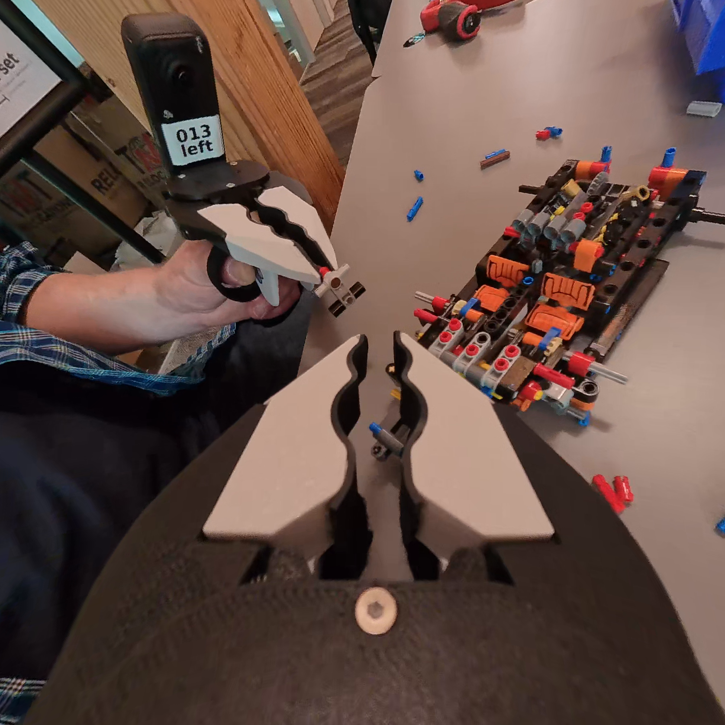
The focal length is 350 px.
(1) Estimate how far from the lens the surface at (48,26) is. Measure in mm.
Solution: 501 millimetres
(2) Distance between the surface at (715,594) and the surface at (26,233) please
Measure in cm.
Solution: 337.7 centimetres
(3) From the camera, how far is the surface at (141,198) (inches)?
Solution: 105.1 inches
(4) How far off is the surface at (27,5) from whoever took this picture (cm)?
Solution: 49.4 centimetres
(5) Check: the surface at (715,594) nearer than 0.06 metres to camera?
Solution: no
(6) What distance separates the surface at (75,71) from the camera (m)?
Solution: 0.500 metres
